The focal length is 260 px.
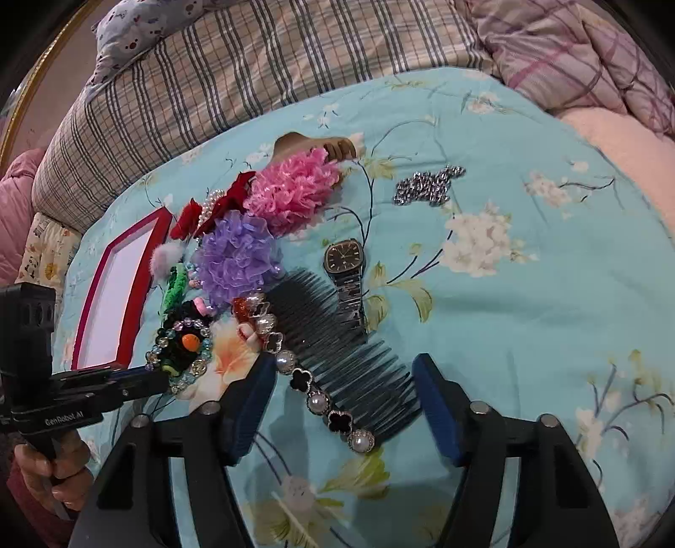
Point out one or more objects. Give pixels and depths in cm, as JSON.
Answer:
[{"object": "wristwatch", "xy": [346, 270], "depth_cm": 18.1}, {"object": "black hair comb", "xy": [338, 358], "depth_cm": 11.6}]

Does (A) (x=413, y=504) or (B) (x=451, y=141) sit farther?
(B) (x=451, y=141)

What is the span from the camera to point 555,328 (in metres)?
0.104

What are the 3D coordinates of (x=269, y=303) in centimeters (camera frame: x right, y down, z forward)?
(-4.2, 0.8, 14.5)

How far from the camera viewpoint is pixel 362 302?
0.164 meters

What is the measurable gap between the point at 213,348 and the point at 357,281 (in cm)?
12.0

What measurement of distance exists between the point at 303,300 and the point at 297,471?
3.60 inches

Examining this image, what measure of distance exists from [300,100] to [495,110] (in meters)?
0.368

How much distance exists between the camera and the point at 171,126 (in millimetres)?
391

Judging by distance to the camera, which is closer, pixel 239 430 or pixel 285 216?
pixel 239 430

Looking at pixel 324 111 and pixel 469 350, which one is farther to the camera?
pixel 324 111

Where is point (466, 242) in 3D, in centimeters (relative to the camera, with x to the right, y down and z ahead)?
(8.2, -3.1, 15.6)

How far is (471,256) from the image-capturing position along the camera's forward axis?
14.9cm

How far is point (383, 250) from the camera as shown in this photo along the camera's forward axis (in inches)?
7.07

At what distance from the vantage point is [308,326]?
0.128 meters

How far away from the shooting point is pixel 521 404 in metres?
0.089

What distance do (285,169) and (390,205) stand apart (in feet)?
0.328

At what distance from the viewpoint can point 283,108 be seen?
1.303 ft
